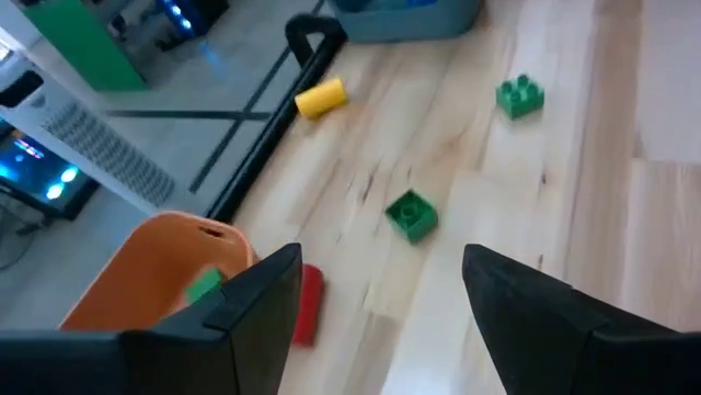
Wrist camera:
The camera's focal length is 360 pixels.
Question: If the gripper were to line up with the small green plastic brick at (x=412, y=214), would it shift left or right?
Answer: right

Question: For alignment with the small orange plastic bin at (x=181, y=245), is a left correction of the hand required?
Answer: yes

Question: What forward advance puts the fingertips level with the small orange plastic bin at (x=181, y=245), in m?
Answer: 0.200

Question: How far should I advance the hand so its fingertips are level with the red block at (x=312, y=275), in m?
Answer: 0.158

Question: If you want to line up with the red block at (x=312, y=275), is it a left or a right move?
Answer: left

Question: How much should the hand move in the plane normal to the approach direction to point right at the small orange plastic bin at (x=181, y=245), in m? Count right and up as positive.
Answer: [-0.172, -0.097]

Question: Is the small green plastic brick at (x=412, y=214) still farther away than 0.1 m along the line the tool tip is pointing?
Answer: yes

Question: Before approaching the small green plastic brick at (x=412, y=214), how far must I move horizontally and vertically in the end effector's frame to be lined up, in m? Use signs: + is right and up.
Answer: [0.040, -0.060]

